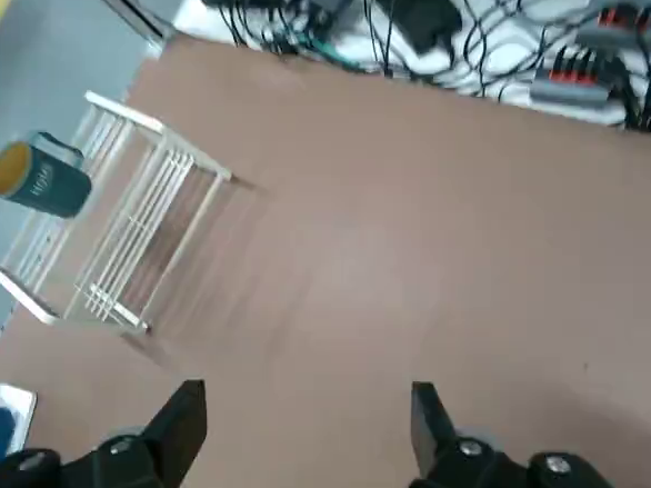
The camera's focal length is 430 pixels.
[request] what is distance of the spot at pixel (92, 439) to the camera
Use inches.
[reply] 28.0 inches
[request] Let me know the depth of the spot at pixel (608, 225). Use inches.
[reply] 20.6 inches
[request] Find the depth of the spot at pixel (52, 359). Use inches.
[reply] 31.3 inches
[request] What is the depth value of the spot at pixel (490, 193)? Use inches.
[reply] 23.1 inches
[request] how far away is the spot at pixel (523, 275) from the camera in this shot
Use inches.
[reply] 21.3 inches
